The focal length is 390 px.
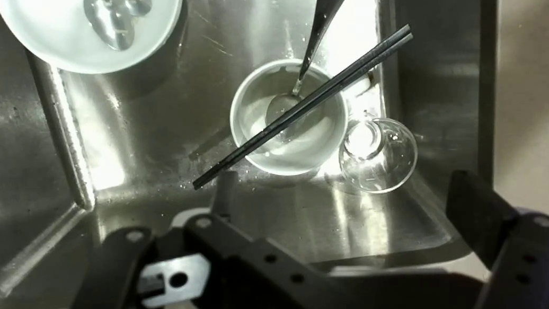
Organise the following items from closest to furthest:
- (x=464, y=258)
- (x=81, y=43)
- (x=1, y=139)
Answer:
(x=464, y=258) < (x=1, y=139) < (x=81, y=43)

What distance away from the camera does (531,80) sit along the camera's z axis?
0.246 meters

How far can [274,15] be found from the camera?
0.416 metres

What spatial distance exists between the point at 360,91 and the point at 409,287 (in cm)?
35.7

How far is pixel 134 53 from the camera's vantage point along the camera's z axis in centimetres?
37.4

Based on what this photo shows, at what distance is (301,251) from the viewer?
34.3 centimetres

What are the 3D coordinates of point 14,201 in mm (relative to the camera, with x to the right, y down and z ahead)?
(-243, 44, 364)

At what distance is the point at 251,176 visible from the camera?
460mm

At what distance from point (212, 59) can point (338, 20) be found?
0.143m

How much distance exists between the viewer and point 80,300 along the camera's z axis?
8.5 centimetres

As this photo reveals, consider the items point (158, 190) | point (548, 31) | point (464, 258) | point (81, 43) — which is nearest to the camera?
point (548, 31)

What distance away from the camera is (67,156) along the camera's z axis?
44.5 centimetres

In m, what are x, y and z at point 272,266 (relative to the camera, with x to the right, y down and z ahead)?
(-0.001, 0.026, 0.089)

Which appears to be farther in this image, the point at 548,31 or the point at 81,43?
the point at 81,43

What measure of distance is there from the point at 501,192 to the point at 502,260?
204 millimetres

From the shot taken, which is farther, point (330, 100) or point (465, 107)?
point (330, 100)

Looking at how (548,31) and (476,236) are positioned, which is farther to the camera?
(548,31)

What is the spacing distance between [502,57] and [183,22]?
1.019 feet

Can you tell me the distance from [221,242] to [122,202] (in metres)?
0.397

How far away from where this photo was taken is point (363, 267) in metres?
0.296

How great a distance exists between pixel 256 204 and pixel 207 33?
199mm

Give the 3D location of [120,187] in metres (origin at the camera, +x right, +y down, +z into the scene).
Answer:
(-0.184, 0.039, 0.464)

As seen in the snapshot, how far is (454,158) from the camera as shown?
1.057 feet
